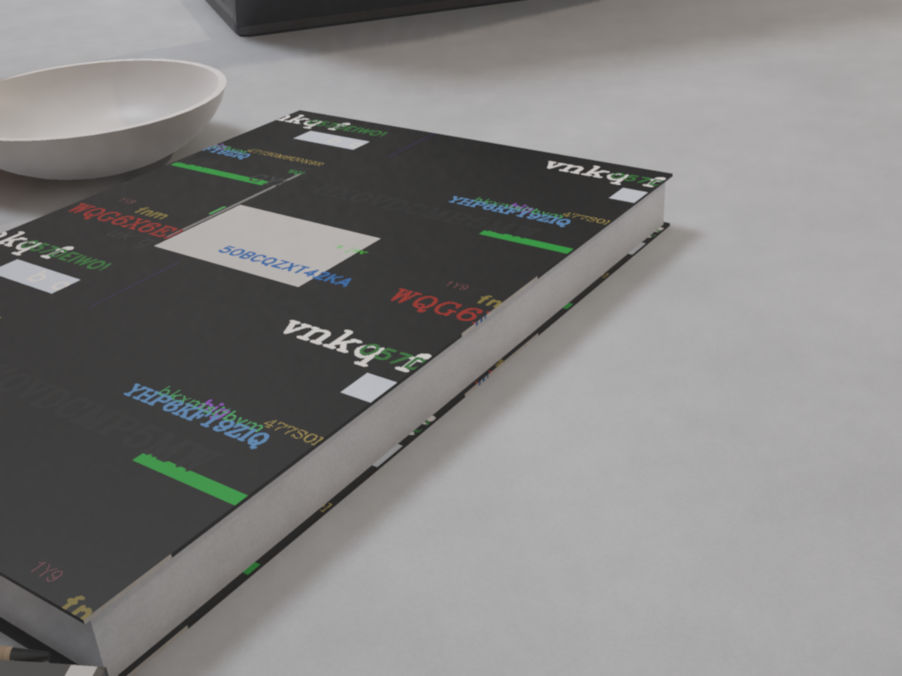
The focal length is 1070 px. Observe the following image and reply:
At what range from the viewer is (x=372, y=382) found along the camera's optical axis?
240 mm

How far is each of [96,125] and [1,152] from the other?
0.083m

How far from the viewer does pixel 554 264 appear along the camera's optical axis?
0.290 m

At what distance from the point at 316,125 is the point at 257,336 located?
0.546 feet

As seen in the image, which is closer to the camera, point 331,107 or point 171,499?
point 171,499

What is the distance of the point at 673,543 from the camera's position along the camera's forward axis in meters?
0.215

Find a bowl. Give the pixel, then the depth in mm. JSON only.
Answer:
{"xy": [101, 109], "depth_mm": 474}

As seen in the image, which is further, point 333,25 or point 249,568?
point 333,25

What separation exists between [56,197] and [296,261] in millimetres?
153

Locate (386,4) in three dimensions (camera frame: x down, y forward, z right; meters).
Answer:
(-0.199, 0.638, -0.038)

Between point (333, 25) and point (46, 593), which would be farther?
point (333, 25)

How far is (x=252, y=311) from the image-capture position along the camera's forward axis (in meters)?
0.274

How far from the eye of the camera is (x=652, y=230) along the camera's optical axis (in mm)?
346

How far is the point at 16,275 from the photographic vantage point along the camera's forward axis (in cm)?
30.1

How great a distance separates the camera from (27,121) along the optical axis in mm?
459

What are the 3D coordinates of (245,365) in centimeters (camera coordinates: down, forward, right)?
(0.6, 25.0, -4.8)

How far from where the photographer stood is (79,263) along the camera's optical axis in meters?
0.306

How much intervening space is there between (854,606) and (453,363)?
10.7cm
